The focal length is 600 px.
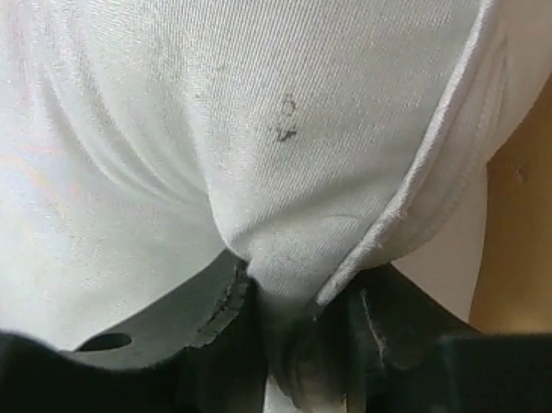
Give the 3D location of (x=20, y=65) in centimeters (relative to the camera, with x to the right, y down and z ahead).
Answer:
(-7.0, -3.9, 16.8)

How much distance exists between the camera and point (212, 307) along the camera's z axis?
92 millimetres

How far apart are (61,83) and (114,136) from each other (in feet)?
0.074

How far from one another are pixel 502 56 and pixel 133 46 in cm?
7.3

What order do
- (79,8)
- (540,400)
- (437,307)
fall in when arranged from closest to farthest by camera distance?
1. (540,400)
2. (437,307)
3. (79,8)

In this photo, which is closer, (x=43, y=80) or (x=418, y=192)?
(x=418, y=192)

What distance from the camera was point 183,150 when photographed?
0.128 m

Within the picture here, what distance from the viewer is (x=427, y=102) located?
0.319 ft

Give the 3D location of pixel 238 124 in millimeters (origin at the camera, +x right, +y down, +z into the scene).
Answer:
(-7, -15, 110)

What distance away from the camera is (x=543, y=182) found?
0.190 metres

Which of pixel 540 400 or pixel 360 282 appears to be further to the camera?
pixel 360 282

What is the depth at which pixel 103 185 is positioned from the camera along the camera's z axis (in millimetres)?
153

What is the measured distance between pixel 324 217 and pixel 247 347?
0.084 ft

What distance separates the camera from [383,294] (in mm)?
94

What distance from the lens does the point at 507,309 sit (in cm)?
21.5

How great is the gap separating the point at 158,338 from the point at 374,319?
0.096 ft

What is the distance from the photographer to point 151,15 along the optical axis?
11.7cm

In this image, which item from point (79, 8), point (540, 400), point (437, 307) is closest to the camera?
point (540, 400)

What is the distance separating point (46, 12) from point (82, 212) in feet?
0.168

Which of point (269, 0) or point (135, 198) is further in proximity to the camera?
point (135, 198)

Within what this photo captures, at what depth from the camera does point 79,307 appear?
0.566 ft

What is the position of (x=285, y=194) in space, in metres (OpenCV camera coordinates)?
(0.002, -0.002, 0.108)

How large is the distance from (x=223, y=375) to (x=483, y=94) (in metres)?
0.060
